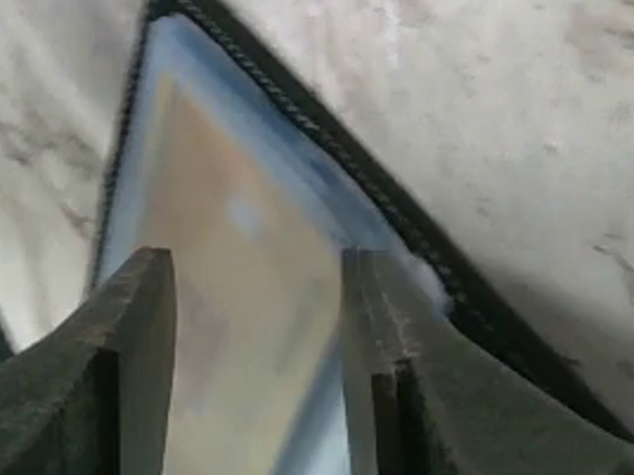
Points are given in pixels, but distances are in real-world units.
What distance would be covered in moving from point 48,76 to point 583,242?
187 millimetres

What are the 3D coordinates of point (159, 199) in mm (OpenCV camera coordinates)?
(-33, -8, 212)

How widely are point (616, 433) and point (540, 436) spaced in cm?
6.5

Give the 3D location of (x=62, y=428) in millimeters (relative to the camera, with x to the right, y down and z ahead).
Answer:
(-20, 15, 83)

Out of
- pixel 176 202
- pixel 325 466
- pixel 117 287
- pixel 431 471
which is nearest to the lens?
pixel 431 471

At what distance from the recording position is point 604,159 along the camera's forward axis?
0.133 meters

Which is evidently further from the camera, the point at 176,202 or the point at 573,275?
the point at 176,202

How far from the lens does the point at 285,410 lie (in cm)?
19.1

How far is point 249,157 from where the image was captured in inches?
7.26

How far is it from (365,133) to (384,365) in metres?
0.079

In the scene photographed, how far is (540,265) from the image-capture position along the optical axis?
5.74 inches

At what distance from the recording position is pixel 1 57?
311 mm

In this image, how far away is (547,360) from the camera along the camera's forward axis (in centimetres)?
14.7

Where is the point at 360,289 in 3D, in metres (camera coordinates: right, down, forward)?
(0.005, 0.006, 0.121)

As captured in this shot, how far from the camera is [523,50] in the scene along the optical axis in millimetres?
140

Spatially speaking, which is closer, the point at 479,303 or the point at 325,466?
the point at 479,303

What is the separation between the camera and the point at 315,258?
0.174 m

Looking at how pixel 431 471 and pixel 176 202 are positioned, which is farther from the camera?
pixel 176 202

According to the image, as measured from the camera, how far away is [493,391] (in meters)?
0.092

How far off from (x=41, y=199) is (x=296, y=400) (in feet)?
0.479

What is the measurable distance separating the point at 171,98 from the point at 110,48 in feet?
0.171

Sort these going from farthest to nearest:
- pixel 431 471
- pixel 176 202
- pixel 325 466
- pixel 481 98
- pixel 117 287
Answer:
1. pixel 176 202
2. pixel 325 466
3. pixel 481 98
4. pixel 117 287
5. pixel 431 471
